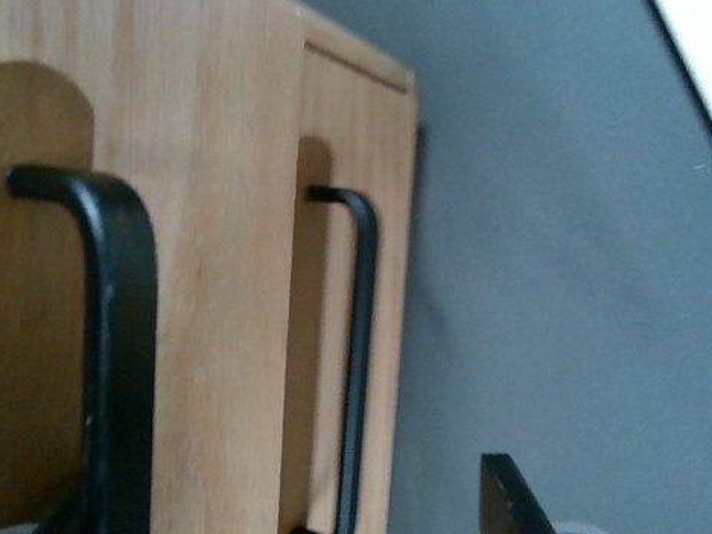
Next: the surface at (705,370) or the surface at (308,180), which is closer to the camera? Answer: Pretty sure it's the surface at (308,180).
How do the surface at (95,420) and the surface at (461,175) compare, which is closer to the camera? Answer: The surface at (95,420) is nearer the lens.
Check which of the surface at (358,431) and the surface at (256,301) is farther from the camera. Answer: Probably the surface at (358,431).
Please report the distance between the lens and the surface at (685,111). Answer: I'd say 0.301 m.
